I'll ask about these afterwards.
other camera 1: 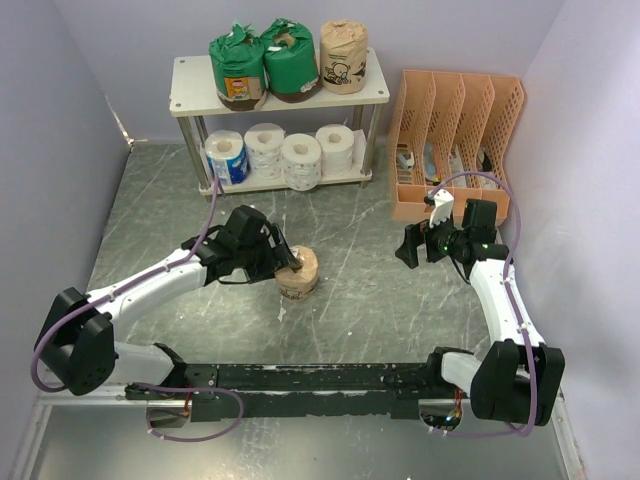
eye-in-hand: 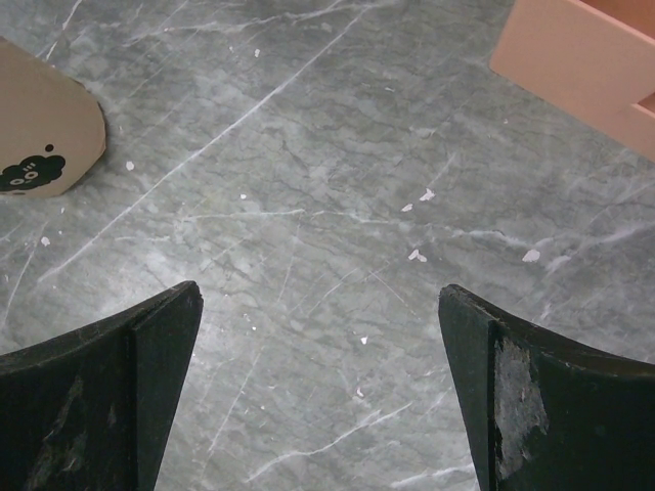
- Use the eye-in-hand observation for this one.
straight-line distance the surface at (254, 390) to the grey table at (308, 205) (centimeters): 13.8
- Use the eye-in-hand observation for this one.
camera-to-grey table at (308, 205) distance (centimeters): 28.6
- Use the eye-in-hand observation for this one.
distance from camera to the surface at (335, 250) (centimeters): 28.2
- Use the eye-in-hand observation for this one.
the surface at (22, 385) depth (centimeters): 6.2
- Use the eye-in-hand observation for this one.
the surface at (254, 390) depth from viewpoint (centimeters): 28.7
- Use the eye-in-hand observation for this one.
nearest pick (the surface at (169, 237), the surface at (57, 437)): surface at (57, 437)
